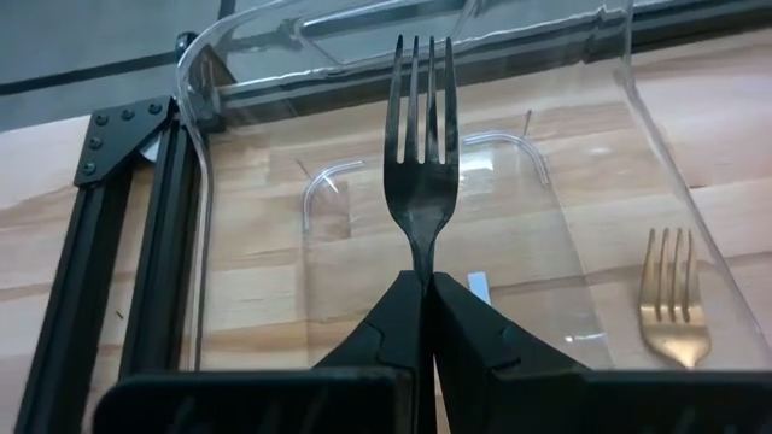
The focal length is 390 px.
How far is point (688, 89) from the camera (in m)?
0.230
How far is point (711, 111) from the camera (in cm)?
22.2
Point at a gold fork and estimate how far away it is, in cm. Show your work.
Location: (673, 329)
Endpoints: (660, 246), (680, 362)
Size in the image = sqrt((680 - 660)^2 + (362 - 246)^2) = 118 px
Actual size ≈ 5.6 cm
Distance = focal length * actual size / size in the image = 390 * 5.6 / 118 = 18.5 cm
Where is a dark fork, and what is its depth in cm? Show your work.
Location: (419, 182)
Endpoints: (384, 161), (457, 161)
Size in the image = 457 - 384 = 73 px
Actual size ≈ 2.1 cm
Distance = focal length * actual size / size in the image = 390 * 2.1 / 73 = 11.2 cm
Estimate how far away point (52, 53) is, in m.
1.815
